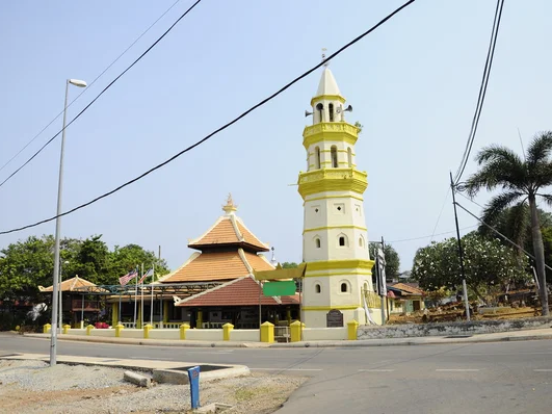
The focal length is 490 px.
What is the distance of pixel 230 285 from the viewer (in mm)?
32820

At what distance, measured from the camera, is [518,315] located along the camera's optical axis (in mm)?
26272

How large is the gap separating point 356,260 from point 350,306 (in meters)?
2.57

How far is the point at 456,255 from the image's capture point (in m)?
46.2

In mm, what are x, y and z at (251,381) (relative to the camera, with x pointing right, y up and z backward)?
(-599, -4211, -11905)

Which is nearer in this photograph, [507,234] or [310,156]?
[507,234]

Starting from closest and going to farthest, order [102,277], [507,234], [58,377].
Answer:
[58,377] → [507,234] → [102,277]

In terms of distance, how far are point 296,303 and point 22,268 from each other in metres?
29.1

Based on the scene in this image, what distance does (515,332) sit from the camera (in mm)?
20821

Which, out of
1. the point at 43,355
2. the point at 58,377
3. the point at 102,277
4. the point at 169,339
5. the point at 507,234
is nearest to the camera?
the point at 58,377

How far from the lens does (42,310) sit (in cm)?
4846

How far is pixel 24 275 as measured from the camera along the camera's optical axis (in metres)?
46.0

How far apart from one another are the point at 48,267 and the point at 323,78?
31695 mm

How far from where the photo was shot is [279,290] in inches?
1080

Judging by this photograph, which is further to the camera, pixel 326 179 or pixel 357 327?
pixel 326 179

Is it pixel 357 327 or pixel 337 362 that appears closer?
pixel 337 362

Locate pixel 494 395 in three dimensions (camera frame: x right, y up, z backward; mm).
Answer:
(3617, -3126, -8040)

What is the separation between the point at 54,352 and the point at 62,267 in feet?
108

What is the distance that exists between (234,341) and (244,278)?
694 cm

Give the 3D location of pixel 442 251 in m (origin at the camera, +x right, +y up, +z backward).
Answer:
(16.32, -4.33, -47.74)

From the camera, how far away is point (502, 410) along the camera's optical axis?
706 cm

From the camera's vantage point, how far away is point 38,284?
1798 inches

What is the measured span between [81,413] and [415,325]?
17.2m
